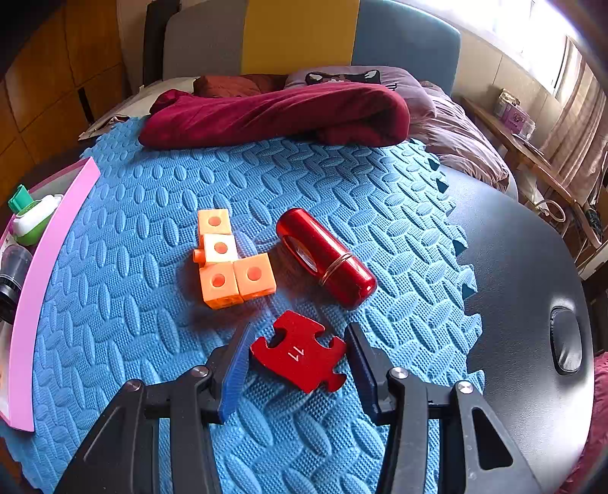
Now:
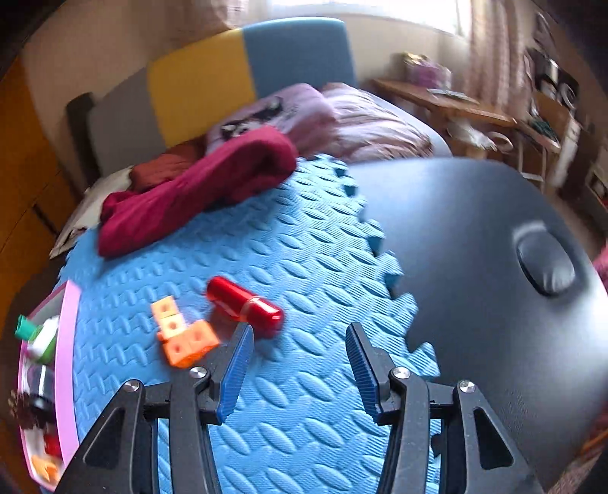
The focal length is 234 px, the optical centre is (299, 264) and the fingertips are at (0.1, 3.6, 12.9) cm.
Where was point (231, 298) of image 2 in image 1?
[314, 241]
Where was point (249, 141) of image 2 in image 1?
[370, 89]
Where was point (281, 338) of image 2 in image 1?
[356, 313]
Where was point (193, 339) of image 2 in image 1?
[246, 276]
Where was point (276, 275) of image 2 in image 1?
[362, 237]
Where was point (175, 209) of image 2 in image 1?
[253, 121]
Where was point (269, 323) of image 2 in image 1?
[360, 291]
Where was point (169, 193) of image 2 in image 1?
[251, 104]
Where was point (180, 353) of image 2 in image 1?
[219, 289]
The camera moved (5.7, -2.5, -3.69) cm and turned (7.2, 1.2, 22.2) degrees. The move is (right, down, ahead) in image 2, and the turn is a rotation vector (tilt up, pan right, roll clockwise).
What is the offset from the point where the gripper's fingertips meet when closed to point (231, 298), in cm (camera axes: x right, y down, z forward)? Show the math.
Same point in image 1: (314, 241)
Lens distortion: small
Corrected for the turn = (314, 241) rotated by (-7.2, -1.2, -22.2) degrees = (305, 267)
Parallax in x = 305 - 231 = 74 px
Pixels from centre = 305 - 299 = 6 px
Depth = (focal length * move right - pixels from centre * move ahead) / parallax = (234 * 5.7 - 6 * (-3.69)) / 74 = (1333.8 - (-22.14)) / 74 = 1355.94 / 74 = 18.3 cm
Right of the camera ≈ -5.5 cm
Down from the camera ≈ 2.7 cm
Offset = (right, down, depth) - fingertips = (-5.5, 2.7, 18.3) - (0.1, 3.6, 12.9) = (-5.6, -0.9, 5.4) cm
Would closing now pinch that exact spot? no
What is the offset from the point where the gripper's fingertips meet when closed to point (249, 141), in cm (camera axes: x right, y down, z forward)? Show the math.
Same point in image 1: (370, 89)
Lens distortion: too large to triangulate
Depth ≈ 22.7 cm
Right of the camera ≈ -5.5 cm
Down from the camera ≈ -13.6 cm
Offset = (right, down, depth) - fingertips = (-5.5, -13.6, 22.7) - (0.1, 3.6, 12.9) = (-5.6, -17.2, 9.8) cm
Would closing now pinch that exact spot? no
